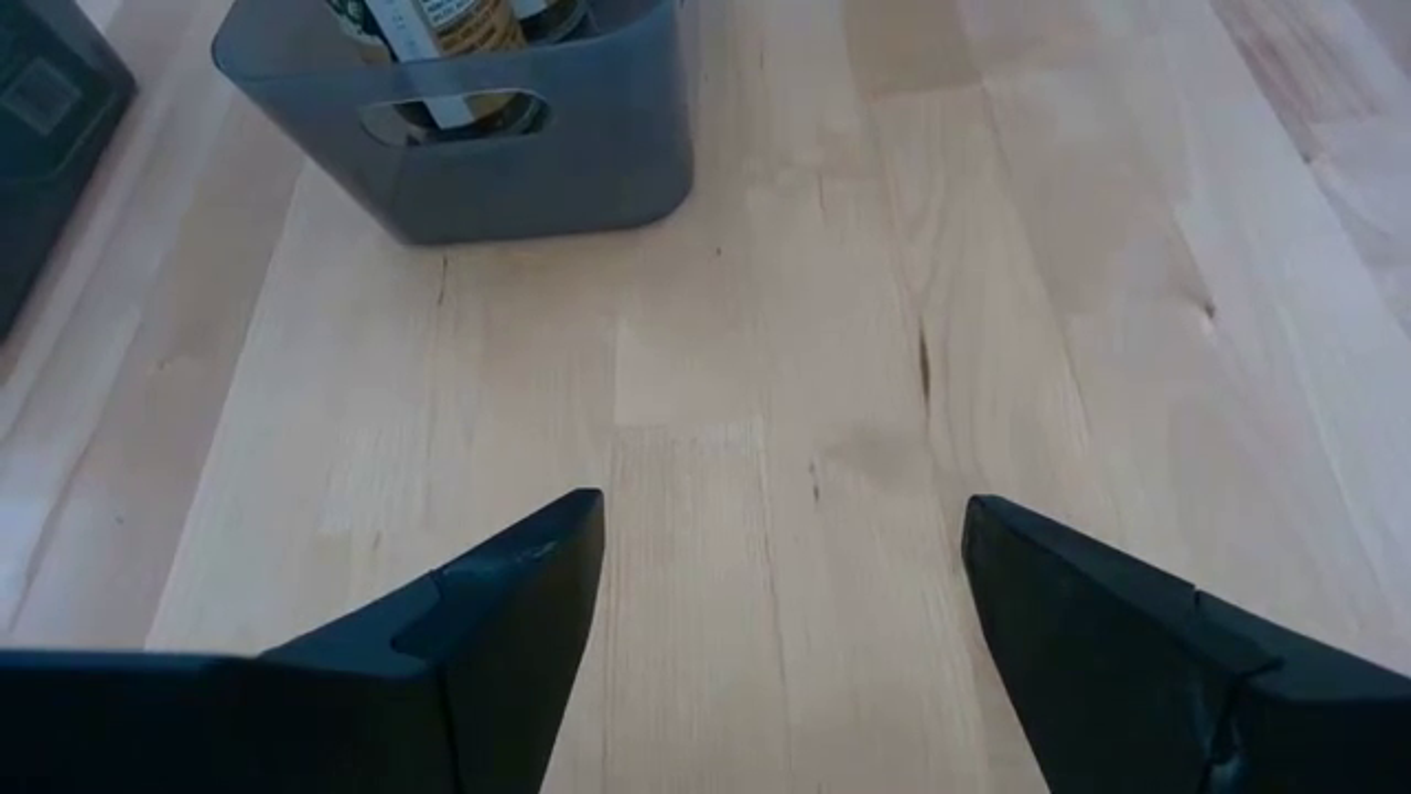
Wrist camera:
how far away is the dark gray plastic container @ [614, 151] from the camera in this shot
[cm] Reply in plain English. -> About 22 centimeters.
